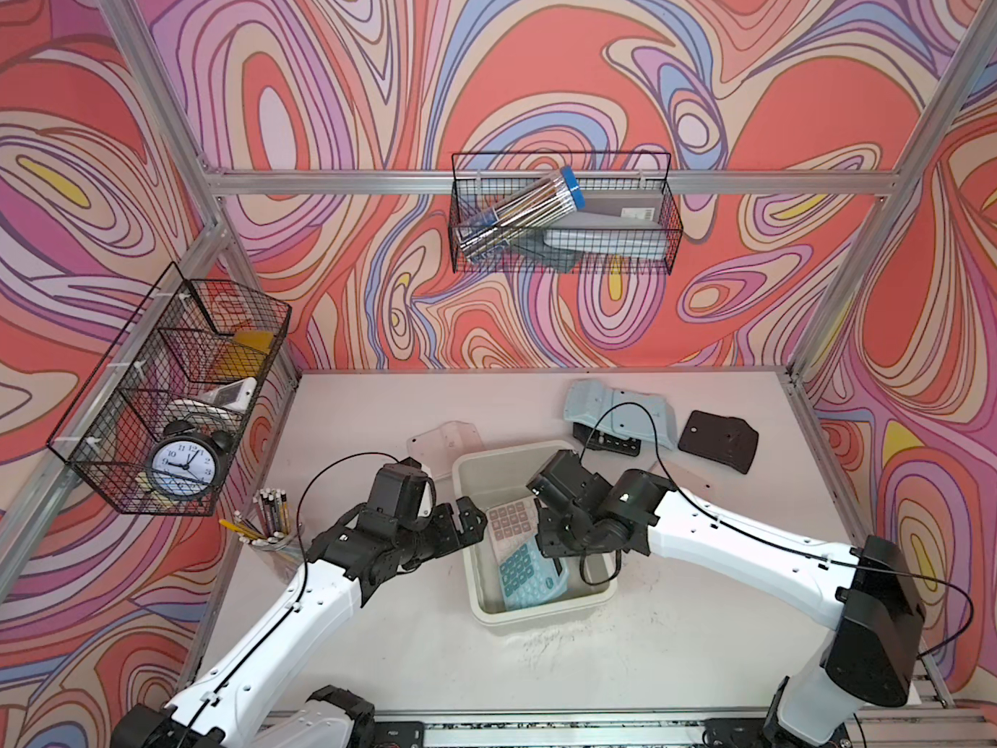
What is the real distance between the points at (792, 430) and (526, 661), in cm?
73.7
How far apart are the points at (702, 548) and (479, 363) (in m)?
0.83
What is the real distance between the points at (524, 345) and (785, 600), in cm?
84.2
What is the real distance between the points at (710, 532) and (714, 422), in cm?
64.6
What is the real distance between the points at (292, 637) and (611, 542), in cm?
32.0
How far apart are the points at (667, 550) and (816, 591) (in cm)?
13.5
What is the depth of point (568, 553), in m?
0.71
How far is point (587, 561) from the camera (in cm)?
69.2
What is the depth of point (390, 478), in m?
0.62
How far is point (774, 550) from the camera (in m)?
0.48
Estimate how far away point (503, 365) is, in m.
1.26
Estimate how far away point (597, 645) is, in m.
0.85
